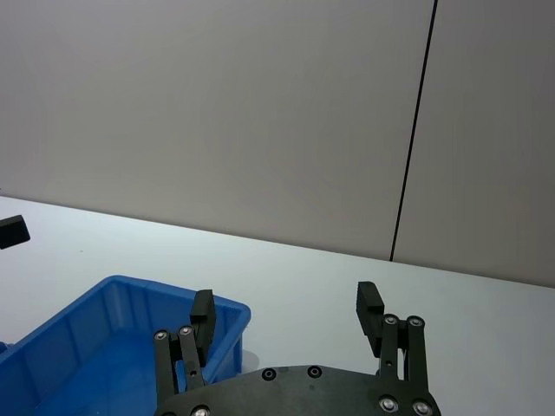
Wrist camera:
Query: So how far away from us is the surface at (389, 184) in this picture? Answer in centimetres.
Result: It's about 52.4 centimetres away.
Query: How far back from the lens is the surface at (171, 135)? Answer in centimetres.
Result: It's about 60.4 centimetres away.
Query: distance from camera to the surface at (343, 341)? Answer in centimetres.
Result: The camera is 40.6 centimetres from the surface at (343, 341).
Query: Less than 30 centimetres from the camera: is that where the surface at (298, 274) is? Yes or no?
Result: No
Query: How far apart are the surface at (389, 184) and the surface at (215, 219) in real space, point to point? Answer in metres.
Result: approx 0.318 metres
